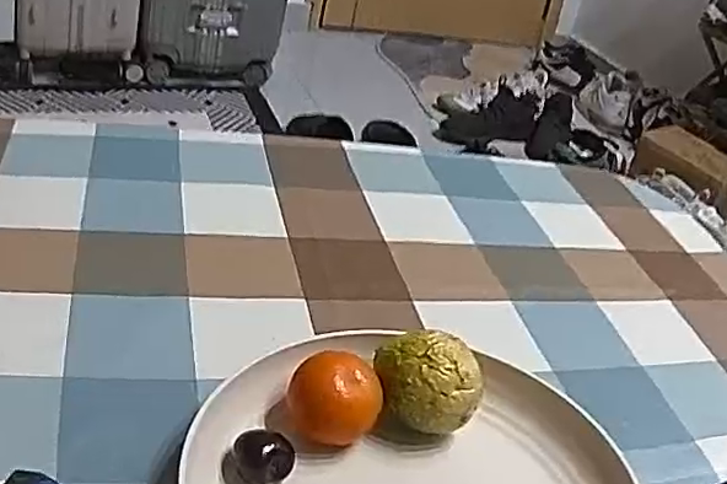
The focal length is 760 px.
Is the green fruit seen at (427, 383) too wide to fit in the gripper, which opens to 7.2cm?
no
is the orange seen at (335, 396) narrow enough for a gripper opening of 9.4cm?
yes
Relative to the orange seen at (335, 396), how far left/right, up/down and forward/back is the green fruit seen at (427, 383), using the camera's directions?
4.4cm right, 0.4cm up, 1.2cm forward
